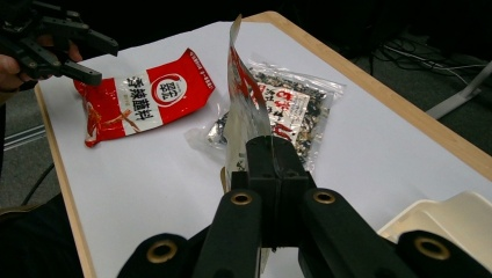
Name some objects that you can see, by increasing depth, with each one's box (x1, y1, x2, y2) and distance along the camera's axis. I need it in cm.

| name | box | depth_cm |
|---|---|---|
| white plastic container | [378, 191, 492, 272] | 26.3 |
| red snack bag | [73, 49, 215, 147] | 41.1 |

